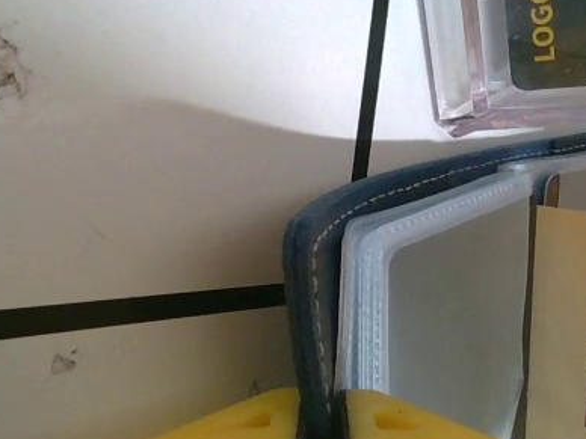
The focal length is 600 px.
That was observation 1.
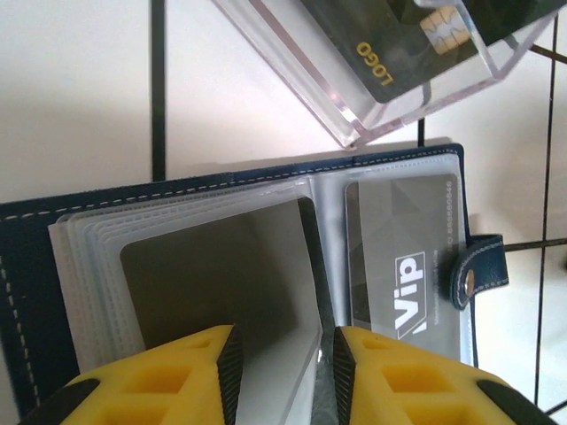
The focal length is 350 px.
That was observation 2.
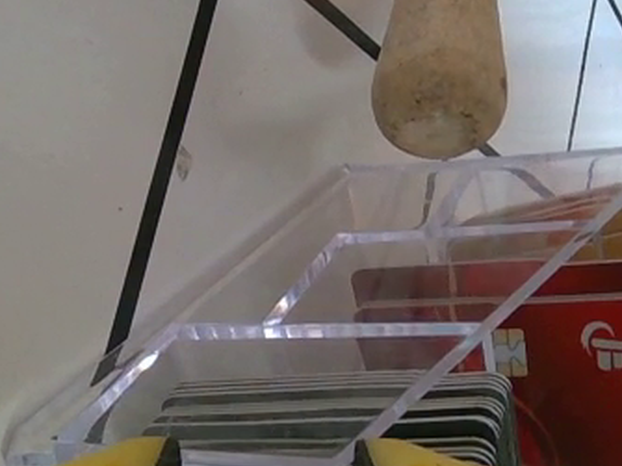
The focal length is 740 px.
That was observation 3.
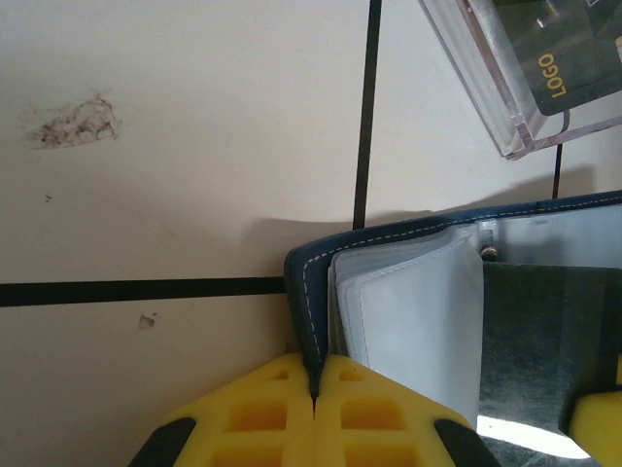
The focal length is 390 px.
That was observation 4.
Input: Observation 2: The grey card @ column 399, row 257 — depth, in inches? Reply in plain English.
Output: Maybe 4.8 inches.
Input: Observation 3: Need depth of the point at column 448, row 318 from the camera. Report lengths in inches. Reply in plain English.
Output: It's roughly 5.1 inches from the lens.
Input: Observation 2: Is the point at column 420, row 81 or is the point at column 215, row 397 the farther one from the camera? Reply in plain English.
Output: Probably the point at column 420, row 81.
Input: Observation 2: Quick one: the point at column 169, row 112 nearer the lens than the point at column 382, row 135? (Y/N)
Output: Y
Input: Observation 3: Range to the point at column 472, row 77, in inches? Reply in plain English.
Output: It's 4.6 inches away.
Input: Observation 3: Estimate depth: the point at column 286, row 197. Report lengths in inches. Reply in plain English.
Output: 6.0 inches, roughly.
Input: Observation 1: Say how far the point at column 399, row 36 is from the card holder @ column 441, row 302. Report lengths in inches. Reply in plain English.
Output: The distance is about 2.0 inches.
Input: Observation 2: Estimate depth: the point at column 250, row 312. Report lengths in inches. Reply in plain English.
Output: Maybe 3.7 inches.
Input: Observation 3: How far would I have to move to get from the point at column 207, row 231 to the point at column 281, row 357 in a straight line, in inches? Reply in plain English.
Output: ~1.1 inches
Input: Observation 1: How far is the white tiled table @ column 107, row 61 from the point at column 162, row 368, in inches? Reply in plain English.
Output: I get 1.8 inches.
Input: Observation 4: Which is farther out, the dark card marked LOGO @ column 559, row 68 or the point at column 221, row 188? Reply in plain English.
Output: The dark card marked LOGO @ column 559, row 68, it's more distant.
